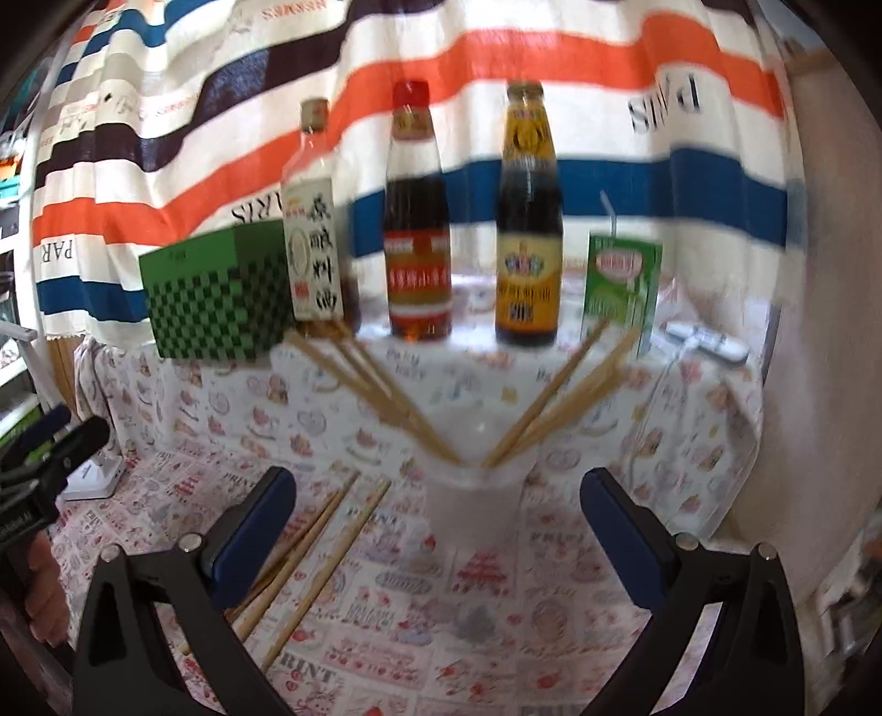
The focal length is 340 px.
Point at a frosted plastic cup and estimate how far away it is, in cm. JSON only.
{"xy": [469, 503], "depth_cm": 23.0}
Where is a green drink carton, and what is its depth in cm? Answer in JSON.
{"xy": [623, 267], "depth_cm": 25.4}
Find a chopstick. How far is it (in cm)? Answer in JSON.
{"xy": [506, 443], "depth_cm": 19.9}
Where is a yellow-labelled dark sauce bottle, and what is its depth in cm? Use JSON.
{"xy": [528, 212], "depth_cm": 24.3}
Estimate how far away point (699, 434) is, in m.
0.276
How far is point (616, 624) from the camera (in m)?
0.172
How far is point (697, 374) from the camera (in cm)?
25.1
